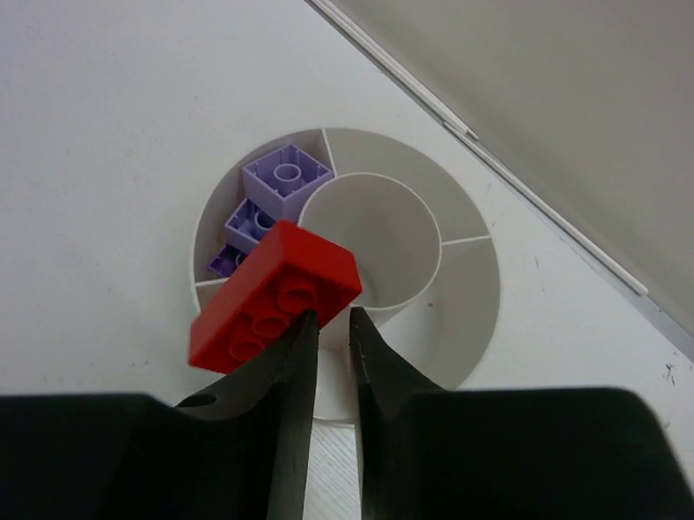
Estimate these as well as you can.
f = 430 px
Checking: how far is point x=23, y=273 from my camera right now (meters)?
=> Estimated at 0.252 m.
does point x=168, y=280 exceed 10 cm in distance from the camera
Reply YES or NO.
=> YES
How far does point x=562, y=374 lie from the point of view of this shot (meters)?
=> I'd say 0.309 m.
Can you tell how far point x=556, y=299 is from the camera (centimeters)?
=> 33.0 cm.
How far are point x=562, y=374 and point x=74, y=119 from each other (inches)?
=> Roughly 15.3 in.
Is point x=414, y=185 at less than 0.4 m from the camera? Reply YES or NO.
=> YES
